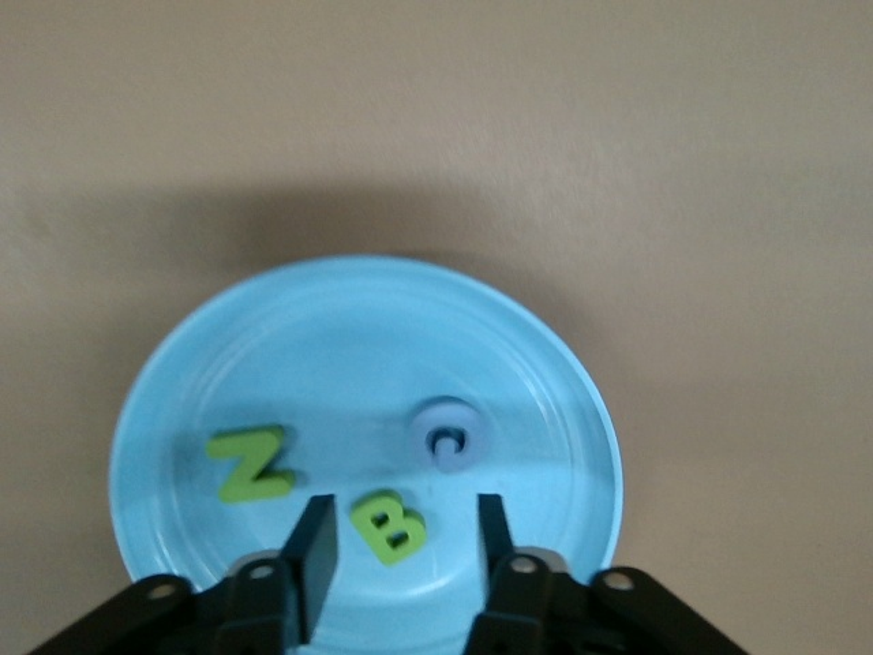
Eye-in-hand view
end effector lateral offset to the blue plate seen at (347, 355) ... 1 in to the left
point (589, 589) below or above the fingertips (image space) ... below
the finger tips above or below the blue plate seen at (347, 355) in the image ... below
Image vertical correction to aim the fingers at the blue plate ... up
